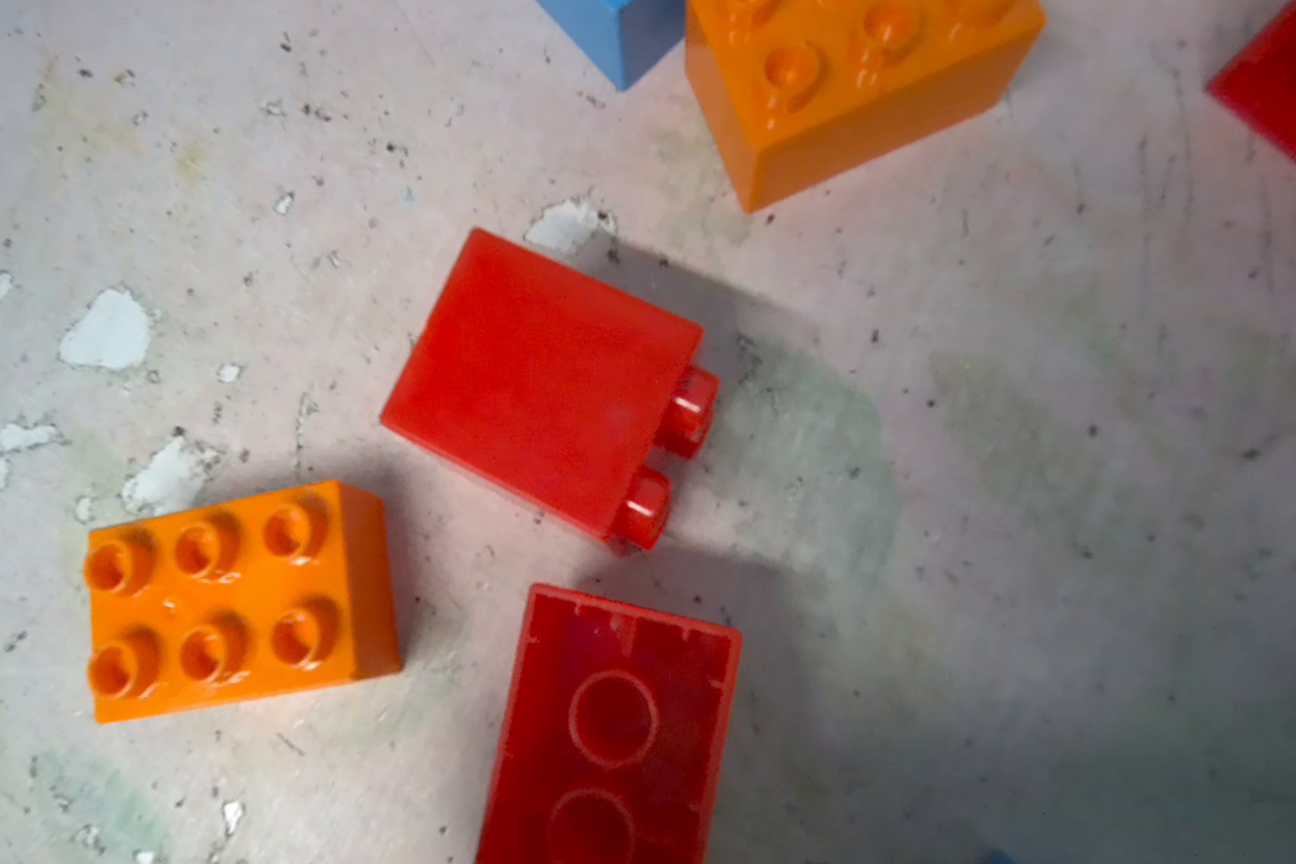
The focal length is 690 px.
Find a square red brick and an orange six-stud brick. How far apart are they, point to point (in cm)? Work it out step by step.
Square red brick: pixel (540, 392), depth ~ 10.0 cm
Orange six-stud brick: pixel (239, 597), depth ~ 11.7 cm
Difference in the image plane ~ 5.9 cm
Depth difference = 11.7 - 10.0 = 1.7 cm
Total distance = sqrt(difference in the image plane**2 + depth difference**2) = sqrt(5.9**2 + 1.7**2) = 6.1 cm
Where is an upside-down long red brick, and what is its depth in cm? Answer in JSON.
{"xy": [593, 806], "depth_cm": 10.3}
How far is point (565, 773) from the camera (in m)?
0.104
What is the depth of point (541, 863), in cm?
10.2
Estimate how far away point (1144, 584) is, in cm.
11.2
